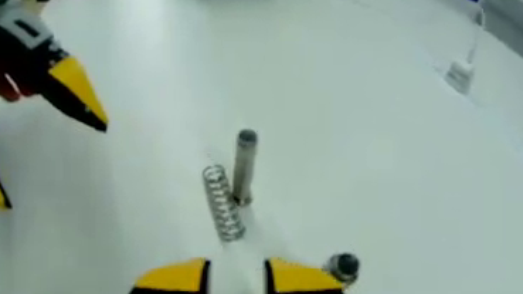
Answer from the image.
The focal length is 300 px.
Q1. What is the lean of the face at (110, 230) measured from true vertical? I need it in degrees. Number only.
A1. 90

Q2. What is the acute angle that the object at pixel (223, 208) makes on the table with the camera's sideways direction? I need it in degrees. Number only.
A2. 70

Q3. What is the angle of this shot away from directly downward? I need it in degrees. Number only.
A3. 45

